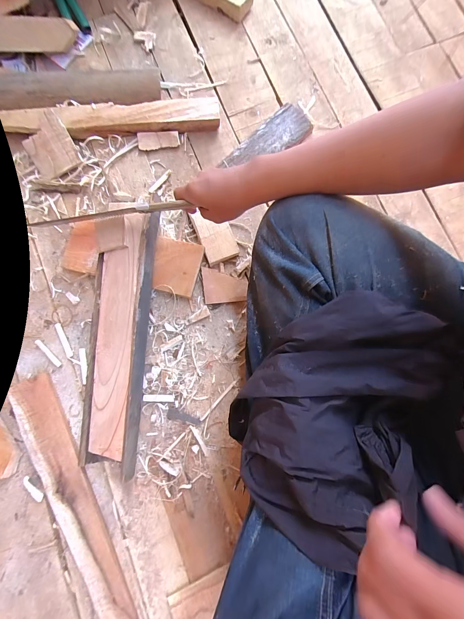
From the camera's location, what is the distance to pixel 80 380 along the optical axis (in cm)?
46.4

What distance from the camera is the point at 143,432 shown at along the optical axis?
44.8 centimetres

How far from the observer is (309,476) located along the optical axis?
10.36 inches

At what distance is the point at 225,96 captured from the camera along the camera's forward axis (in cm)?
55.5

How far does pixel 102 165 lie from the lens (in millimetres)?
531

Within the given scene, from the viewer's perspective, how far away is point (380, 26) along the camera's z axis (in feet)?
1.915

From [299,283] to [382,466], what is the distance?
0.204 meters

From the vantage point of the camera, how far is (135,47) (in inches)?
23.01

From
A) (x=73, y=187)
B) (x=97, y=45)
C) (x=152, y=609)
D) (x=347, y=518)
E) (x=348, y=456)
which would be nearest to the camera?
(x=347, y=518)

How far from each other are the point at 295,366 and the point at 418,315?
0.137 m

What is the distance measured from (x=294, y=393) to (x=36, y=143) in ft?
2.052

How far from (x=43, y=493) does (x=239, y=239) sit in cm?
52.0

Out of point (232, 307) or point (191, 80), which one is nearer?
point (232, 307)

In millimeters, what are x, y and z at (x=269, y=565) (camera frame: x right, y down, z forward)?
(35, 234, 250)

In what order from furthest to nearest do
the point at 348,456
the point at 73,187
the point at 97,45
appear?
the point at 97,45 → the point at 73,187 → the point at 348,456

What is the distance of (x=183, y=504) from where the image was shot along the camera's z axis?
1.412ft

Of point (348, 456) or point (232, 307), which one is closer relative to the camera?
point (348, 456)

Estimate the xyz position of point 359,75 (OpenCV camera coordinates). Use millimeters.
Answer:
(266, -487, 570)

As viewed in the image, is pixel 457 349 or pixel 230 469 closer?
pixel 457 349

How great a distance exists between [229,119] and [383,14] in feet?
1.381

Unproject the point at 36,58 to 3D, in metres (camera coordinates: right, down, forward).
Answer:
(-0.408, -0.523, 0.570)

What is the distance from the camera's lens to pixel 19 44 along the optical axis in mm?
560

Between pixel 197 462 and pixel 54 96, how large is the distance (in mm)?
729
